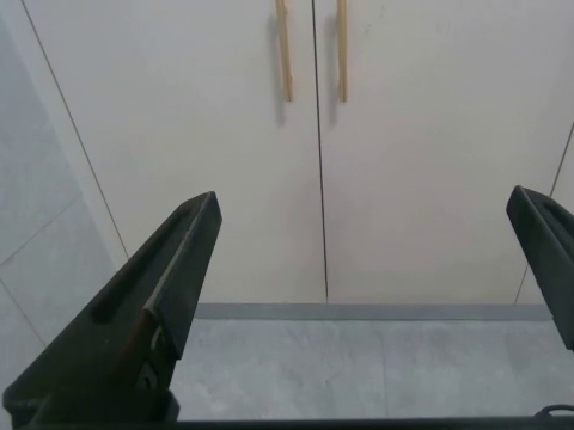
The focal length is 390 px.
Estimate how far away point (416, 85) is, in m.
0.59
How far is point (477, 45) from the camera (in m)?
0.56
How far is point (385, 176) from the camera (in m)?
0.68
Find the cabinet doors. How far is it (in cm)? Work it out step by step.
Location: (315, 143)
Endpoints: (88, 155), (317, 145)
Span in the image = sqrt((317 - 88)^2 + (155 - 145)^2) = 229 px
Physical span ≈ 39.1 cm
Distance from the camera = focal length * physical span / span in the image = 390 * 39.1 / 229 = 66.6 cm
